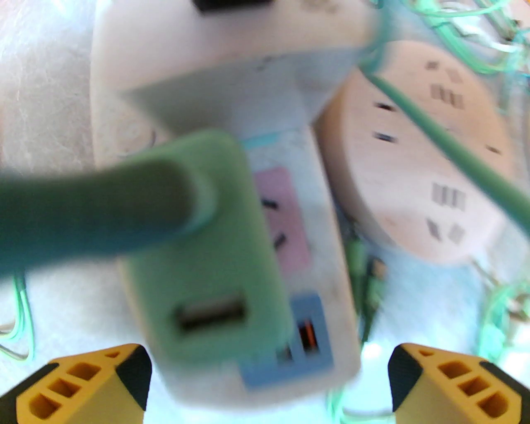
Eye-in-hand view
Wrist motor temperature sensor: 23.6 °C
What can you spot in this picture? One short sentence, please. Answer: A white power strip with a green plug on it, a round pale object with slots, some thin green cables and two yellow gripper fingertips.
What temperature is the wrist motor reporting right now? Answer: 23.6 °C
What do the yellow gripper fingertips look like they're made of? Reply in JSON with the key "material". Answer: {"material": "plastic"}
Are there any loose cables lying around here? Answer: Yes, thin green ones.
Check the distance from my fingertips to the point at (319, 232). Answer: 4.8cm
